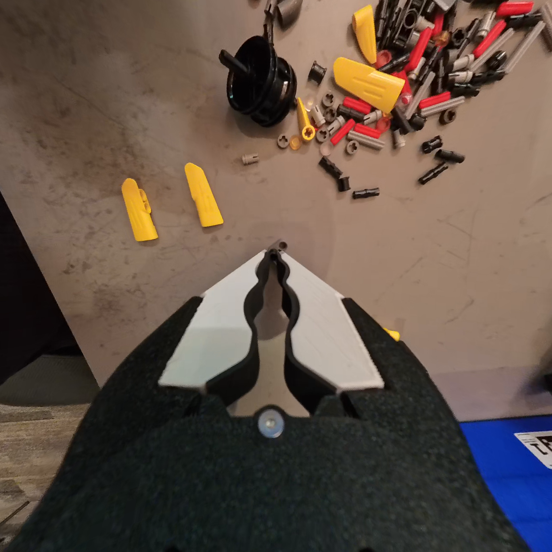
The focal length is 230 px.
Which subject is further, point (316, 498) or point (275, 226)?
point (275, 226)

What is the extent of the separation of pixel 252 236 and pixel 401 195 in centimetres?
10.4

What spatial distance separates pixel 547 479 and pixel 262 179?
1.027ft

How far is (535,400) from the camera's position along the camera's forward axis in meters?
0.223

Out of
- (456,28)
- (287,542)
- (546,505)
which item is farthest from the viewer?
(546,505)

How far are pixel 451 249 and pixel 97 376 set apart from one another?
313 millimetres

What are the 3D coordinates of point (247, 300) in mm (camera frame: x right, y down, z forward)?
(-12, 10, 95)

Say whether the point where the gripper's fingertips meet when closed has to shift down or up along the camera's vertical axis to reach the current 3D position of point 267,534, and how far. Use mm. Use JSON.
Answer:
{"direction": "down", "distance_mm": 57}

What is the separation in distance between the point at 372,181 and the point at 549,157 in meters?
0.110

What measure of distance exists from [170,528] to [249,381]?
0.037 m

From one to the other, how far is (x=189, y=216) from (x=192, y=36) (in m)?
0.094

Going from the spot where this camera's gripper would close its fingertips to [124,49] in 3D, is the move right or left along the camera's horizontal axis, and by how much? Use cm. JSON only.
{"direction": "left", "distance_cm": 8.2}

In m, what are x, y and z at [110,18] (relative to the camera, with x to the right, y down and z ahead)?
(-0.086, -0.134, 0.120)

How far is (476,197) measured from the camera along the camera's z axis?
155mm

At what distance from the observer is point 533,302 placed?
7.24 inches

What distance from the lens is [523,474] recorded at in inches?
7.28

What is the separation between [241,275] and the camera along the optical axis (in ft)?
0.360

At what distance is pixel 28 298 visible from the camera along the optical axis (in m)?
0.182

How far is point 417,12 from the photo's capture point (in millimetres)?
114

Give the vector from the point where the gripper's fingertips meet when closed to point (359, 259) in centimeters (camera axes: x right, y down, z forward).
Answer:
(6.1, 0.2, 1.8)

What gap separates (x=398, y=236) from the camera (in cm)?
16.4

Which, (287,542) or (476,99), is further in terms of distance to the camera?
(476,99)

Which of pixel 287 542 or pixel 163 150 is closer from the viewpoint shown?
pixel 287 542

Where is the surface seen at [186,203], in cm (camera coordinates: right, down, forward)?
(-6.0, -4.9, 15.5)

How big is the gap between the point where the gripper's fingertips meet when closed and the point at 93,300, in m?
0.150

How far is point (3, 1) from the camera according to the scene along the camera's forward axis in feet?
0.385

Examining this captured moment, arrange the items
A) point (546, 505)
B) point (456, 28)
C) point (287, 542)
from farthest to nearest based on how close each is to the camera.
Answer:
point (546, 505) > point (456, 28) > point (287, 542)
